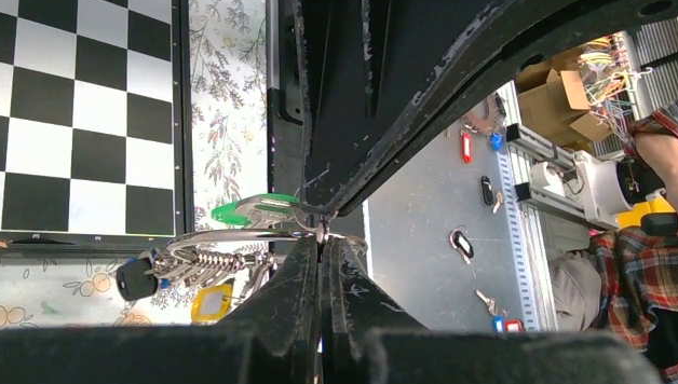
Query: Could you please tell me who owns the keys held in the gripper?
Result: The photo can't show that.
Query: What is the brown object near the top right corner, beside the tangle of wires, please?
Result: A cardboard box.
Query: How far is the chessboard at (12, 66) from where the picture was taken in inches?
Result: 11.4
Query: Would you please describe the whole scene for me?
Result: A dark gripper is holding a metal ring with several keys on it, above a workspace with a black and white checkered board and floral-patterned coverings on the left. On the right is a grey surface with more keys and colourful tags scattered on it. Beyond that are a cardboard box, some wires and part of a person in a plaid garment.
